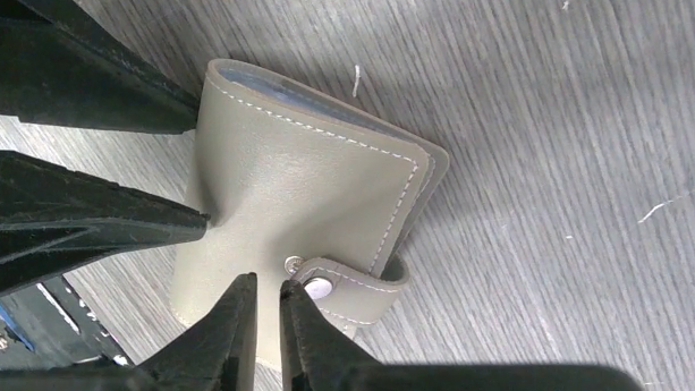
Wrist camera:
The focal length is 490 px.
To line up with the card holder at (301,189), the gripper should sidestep right.
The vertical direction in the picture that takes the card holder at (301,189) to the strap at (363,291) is down.
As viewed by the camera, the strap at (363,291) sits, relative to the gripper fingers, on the right.
